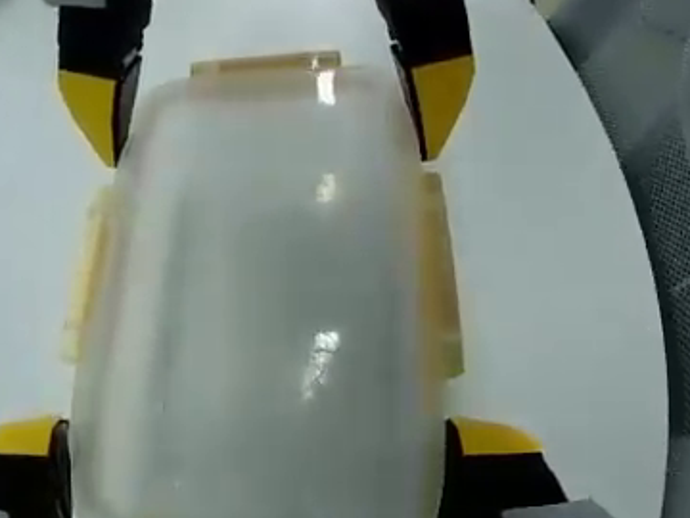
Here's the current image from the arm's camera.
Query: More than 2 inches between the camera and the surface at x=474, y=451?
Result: yes
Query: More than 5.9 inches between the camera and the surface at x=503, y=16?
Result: yes
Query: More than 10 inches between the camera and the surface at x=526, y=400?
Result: no
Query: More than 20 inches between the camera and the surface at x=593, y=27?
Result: no
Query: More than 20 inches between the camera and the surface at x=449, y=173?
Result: no
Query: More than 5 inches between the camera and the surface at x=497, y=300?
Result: yes
